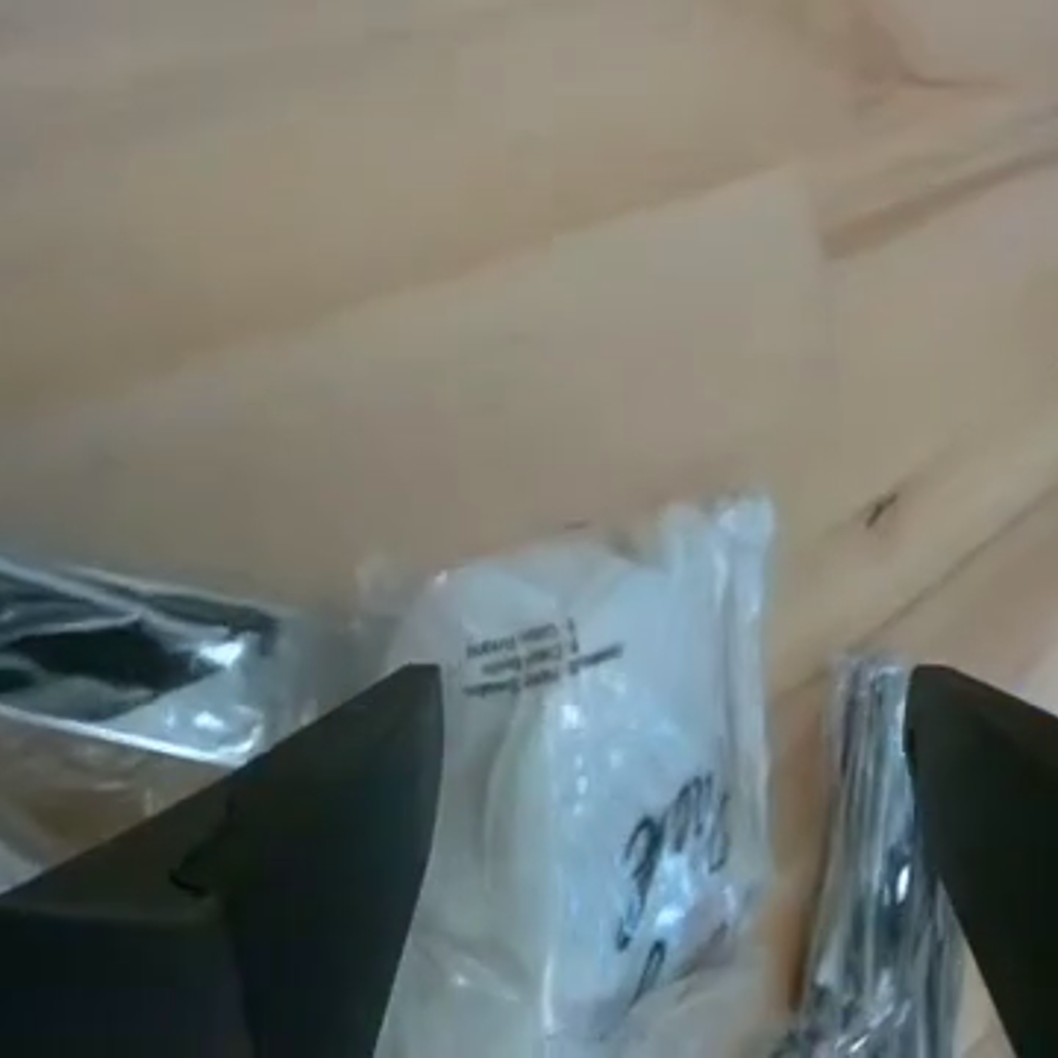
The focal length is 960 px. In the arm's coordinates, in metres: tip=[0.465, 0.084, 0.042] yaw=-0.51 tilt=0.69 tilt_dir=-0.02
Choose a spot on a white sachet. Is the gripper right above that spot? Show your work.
White sachet: pixel (601, 765)
Spot straight below the gripper: (593, 678)
Offset right in the image: about 0.001 m
Offset up in the image: about -0.011 m
Image right, in the arm's axes = (cos(yaw), sin(yaw)) = (cos(-0.51), sin(-0.51)) = (0.873, -0.488)
Image up, in the arm's axes = (-sin(yaw), cos(yaw)) = (0.488, 0.873)
Move = offset right * image right + offset up * image up = 0.001 * (0.873, -0.488) + (-0.011) * (0.488, 0.873) = (-0.004, -0.010) m
Target = tip + move = (0.465, 0.084) + (-0.004, -0.010) = (0.461, 0.074) m
Distance to move = sqrt((-0.004)^2 + (-0.010)^2) = 0.011 m
Lined up (within 0.02 m)? 0.011 < 0.02, so yes
